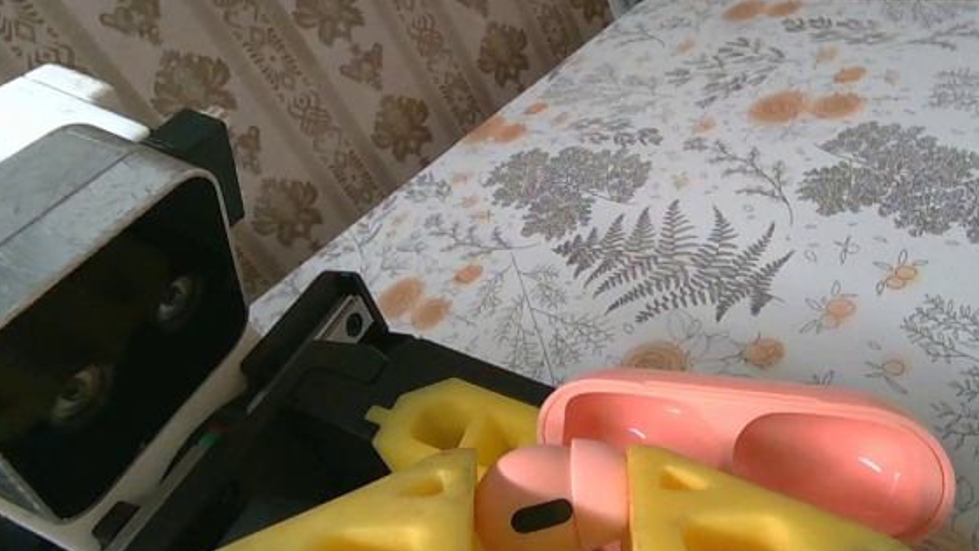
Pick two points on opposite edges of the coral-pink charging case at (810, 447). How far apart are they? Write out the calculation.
Physical size ≈ 5.5 cm
Opposite edges: (572, 381), (953, 487)
Size in pixels = √((953 - 572)² + (487 - 381)²) = 395 px
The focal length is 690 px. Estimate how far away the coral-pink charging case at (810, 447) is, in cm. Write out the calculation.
Distance from the camera = focal length · physical size / size in pixels = 690 · 5.5 / 395 = 9.6 cm
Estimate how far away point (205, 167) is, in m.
0.115
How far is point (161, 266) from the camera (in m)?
0.096
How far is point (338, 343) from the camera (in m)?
0.145
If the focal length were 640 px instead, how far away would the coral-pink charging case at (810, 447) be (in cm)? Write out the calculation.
Distance from the camera = focal length · physical size / size in pixels = 640 · 5.5 / 395 = 8.9 cm
